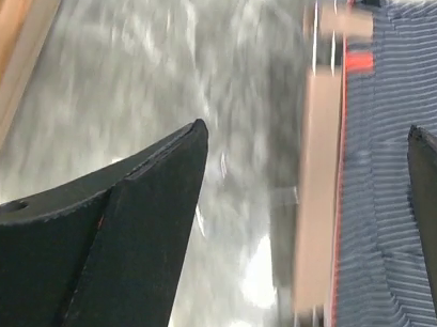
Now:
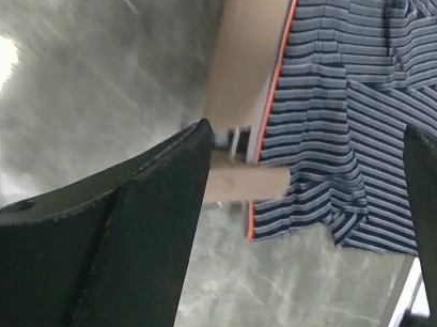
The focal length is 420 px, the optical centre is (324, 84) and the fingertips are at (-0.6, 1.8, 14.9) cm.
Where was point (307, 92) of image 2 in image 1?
[357, 274]
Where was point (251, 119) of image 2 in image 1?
[322, 298]
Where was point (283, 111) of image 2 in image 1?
[343, 290]
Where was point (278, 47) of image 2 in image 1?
[331, 259]
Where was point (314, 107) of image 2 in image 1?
[364, 283]
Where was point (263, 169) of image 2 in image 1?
out of view
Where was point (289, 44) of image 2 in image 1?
[338, 251]
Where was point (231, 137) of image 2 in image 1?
[311, 312]
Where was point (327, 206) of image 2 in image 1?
out of view
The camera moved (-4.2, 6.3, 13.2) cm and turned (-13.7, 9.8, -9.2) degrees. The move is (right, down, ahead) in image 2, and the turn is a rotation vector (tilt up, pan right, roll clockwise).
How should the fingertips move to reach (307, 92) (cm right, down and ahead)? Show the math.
Match in image 1: (357, 274)
Lens distortion: small
Corrected for the turn = (357, 274) rotated by (13.7, -9.8, 9.2) degrees = (264, 161)
Parallax in y = 161 − 92 = 69 px
Pixels from centre = 161 − 84 = 77 px
Depth = (focal length × move down − pixels from centre × move ahead) ÷ parallax = (420 × 6.3 − 77 × 13.2) ÷ 69 = (2646 − 1016.4) ÷ 69 = 1629.6 ÷ 69 = 23.6 cm
Right of the camera = (x − centre x) × depth ÷ focal length = (307 − 324) × 23.6 ÷ 420 = -1.0 cm
Down from the camera = (y − centre y) × depth ÷ focal length = (92 − 84) × 23.6 ÷ 420 = 0.4 cm
From the fingertips = (right, down, depth) − fingertips = (-1.0, 0.4, 23.6) − (-0.6, 1.8, 14.9) = (-0.4, -1.4, 8.7) cm
Would closing now pinch that exact spot? no
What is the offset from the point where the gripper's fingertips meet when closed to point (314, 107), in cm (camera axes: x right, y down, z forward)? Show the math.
Match in image 1: (364, 283)
Lens distortion: small
Corrected for the turn = (364, 283) rotated by (13.7, -9.8, 9.2) degrees = (269, 169)
Parallax in y = 169 − 107 = 62 px
Pixels from centre = 169 − 84 = 85 px
Depth = (focal length × move down − pixels from centre × move ahead) ÷ parallax = (420 × 6.3 − 85 × 13.2) ÷ 62 = (2646 − 1122) ÷ 62 = 1524 ÷ 62 = 24.6 cm
Right of the camera = (x − centre x) × depth ÷ focal length = (314 − 324) × 24.6 ÷ 420 = -0.6 cm
Down from the camera = (y − centre y) × depth ÷ focal length = (107 − 84) × 24.6 ÷ 420 = 1.3 cm
From the fingertips = (right, down, depth) − fingertips = (-0.6, 1.3, 24.6) − (-0.6, 1.8, 14.9) = (0.0, -0.5, 9.7) cm
Would closing now pinch that exact spot? no
